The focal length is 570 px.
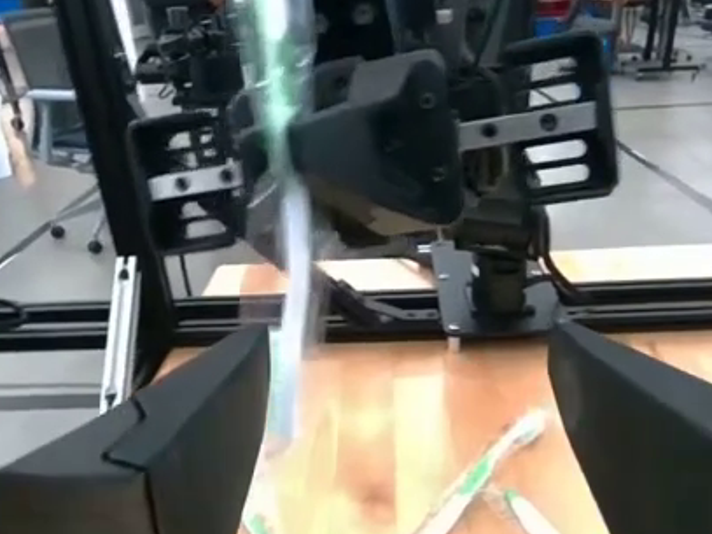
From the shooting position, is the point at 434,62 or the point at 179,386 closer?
the point at 179,386

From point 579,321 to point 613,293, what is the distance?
2.77 inches

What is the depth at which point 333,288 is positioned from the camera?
580mm

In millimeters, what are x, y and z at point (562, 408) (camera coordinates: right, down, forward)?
(37, 25, 102)

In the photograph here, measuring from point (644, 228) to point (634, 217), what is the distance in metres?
0.12

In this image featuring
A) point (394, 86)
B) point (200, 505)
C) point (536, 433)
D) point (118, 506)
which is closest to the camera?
point (118, 506)

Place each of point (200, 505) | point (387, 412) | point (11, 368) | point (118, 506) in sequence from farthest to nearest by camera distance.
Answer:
point (11, 368)
point (387, 412)
point (200, 505)
point (118, 506)

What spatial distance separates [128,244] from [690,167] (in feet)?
12.42

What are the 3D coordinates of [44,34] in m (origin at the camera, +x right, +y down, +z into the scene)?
(-1.659, -1.242, 2.997)

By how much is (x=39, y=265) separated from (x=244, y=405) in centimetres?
309.0

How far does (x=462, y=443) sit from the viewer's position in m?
0.46

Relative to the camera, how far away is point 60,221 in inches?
128.81

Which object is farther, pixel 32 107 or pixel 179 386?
pixel 32 107

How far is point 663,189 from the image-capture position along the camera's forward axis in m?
3.14

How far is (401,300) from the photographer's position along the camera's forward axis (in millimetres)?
624

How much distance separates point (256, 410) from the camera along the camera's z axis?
96mm

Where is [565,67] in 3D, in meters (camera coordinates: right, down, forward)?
(0.076, -0.072, 0.203)

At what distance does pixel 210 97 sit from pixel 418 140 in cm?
187.2

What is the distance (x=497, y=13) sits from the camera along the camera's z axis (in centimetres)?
37.2

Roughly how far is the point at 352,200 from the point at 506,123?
2.83 inches

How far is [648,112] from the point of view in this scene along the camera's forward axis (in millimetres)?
4627

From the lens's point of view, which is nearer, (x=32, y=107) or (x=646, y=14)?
(x=32, y=107)

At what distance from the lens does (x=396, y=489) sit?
1.386ft
